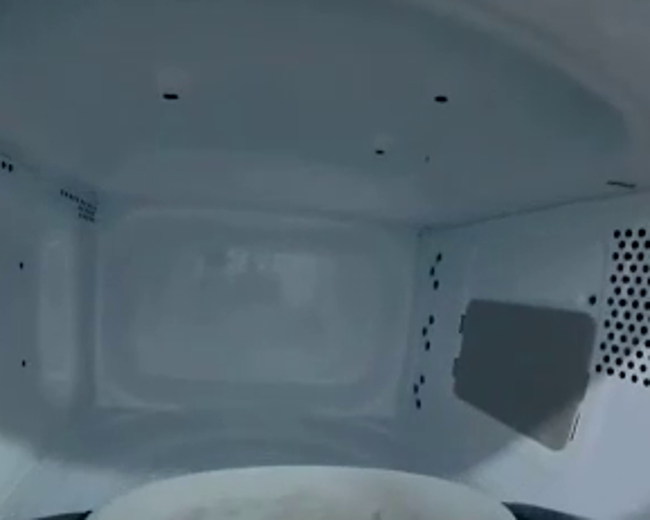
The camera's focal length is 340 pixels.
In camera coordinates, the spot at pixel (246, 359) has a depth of 27.3 centimetres.
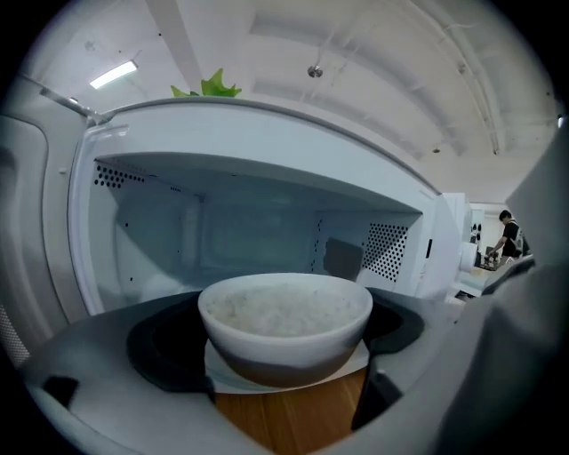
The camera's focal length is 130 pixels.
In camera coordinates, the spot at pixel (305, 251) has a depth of 35.1 centimetres.
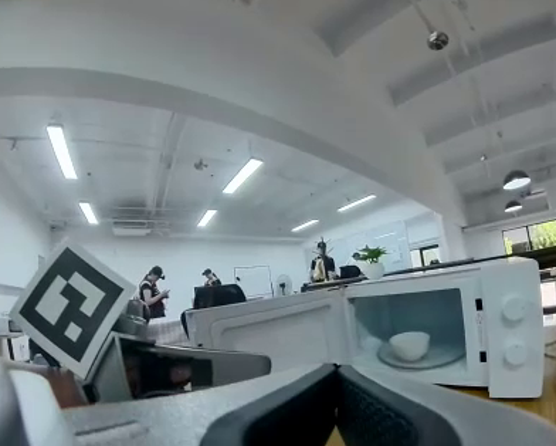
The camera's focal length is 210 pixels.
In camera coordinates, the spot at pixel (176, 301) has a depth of 518.2 centimetres.
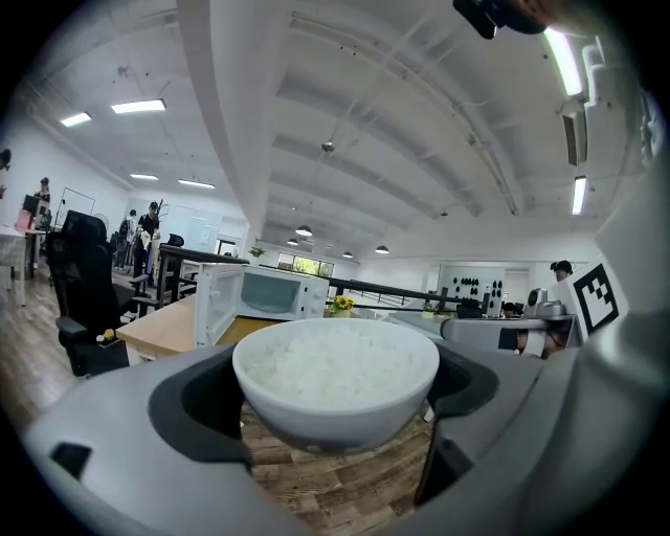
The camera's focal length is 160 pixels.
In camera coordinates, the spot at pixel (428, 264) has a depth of 597.6 centimetres.
